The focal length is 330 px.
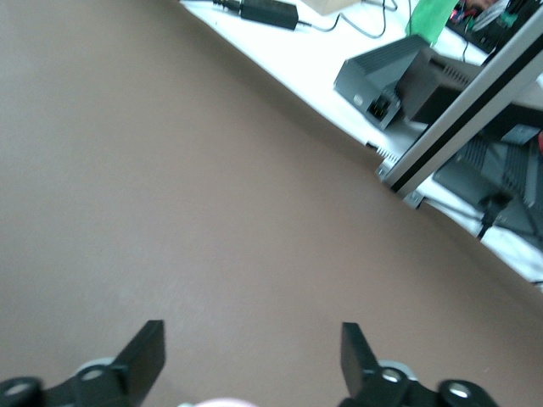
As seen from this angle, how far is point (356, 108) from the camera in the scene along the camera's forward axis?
0.535m

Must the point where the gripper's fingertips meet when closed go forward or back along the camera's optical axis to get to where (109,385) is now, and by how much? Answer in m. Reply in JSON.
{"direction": "back", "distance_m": 0.064}

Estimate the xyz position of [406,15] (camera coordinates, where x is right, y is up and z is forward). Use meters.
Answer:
(0.315, 0.455, 0.774)

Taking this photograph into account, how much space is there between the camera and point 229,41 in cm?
53.4

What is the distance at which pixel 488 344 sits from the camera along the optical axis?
1.194 feet

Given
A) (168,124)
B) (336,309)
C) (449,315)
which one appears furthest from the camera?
(168,124)

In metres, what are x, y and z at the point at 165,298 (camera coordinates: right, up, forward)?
(-0.100, -0.083, 0.300)

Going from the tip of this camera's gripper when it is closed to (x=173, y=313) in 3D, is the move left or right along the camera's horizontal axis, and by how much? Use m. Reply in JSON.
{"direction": "left", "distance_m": 0.080}

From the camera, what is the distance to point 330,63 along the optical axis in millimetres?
582

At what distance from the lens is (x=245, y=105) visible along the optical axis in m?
0.461

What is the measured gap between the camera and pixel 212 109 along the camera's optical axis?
17.29 inches

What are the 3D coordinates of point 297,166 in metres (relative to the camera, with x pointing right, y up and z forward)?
(0.030, 0.053, 0.427)

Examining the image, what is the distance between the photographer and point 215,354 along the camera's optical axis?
287mm

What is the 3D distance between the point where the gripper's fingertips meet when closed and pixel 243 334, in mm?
149

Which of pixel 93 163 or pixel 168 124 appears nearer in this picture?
pixel 93 163

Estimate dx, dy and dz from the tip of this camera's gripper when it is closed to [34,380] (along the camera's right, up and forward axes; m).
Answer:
(-0.066, 0.007, -0.061)

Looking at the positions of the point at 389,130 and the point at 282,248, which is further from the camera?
the point at 389,130

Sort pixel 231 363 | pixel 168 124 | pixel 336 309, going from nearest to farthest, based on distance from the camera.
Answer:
pixel 231 363, pixel 336 309, pixel 168 124

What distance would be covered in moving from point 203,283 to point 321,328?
124 millimetres

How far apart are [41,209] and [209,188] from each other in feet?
0.533

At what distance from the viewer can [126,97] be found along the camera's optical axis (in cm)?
41.2

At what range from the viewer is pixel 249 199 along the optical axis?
0.380 metres

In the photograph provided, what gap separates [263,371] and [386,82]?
0.447 meters

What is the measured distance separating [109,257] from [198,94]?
9.87 inches

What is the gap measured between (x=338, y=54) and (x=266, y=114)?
0.806 ft

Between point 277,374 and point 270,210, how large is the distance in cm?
17.0

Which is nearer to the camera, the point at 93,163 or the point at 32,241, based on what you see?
the point at 32,241
